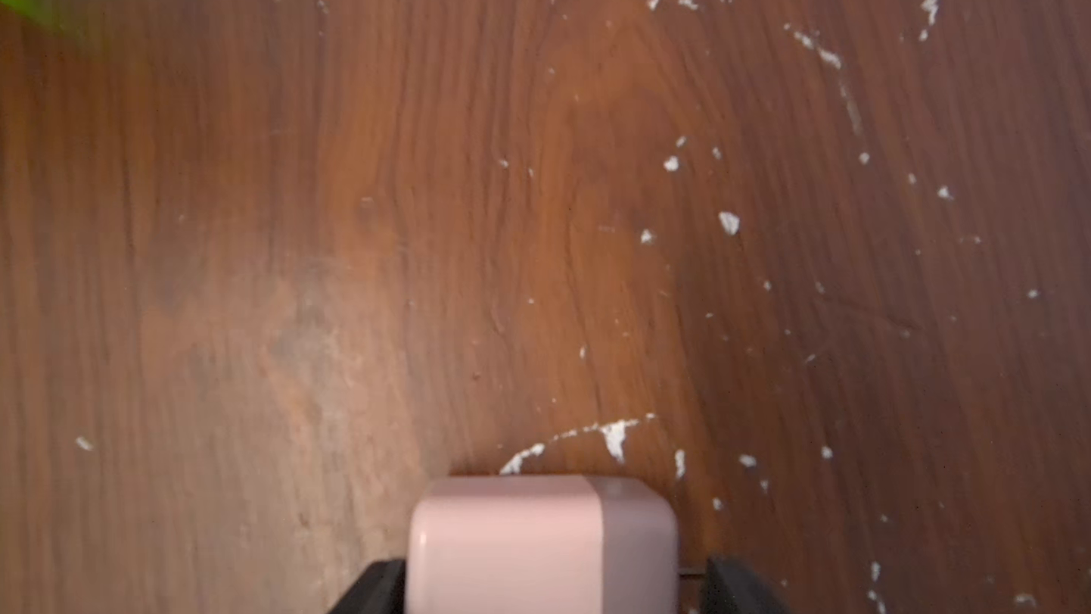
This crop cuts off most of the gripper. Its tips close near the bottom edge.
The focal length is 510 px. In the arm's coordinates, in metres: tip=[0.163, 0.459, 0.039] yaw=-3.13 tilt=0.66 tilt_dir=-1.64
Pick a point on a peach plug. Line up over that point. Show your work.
Peach plug: at (539, 599)
Where the gripper would land: (553, 596)
Gap right in the picture ≈ -0.005 m
Gap up in the picture ≈ 0.006 m
Picture right, in the arm's axes = (cos(yaw), sin(yaw)) = (cos(-3.13), sin(-3.13)) = (-1.000, -0.012)
Picture up, in the arm's axes = (-sin(yaw), cos(yaw)) = (0.012, -1.000)
Move = gap right × picture right + gap up × picture up = -0.005 × (-1.000, -0.012) + 0.006 × (0.012, -1.000) = (0.005, -0.006) m
Goal = tip + move = (0.163, 0.459) + (0.005, -0.006) = (0.168, 0.453) m
Distance to move = √(0.005² + (-0.006)²) = 0.008 m
Lined up before moving (within 0.02 m)? 0.008 < 0.02, so yes
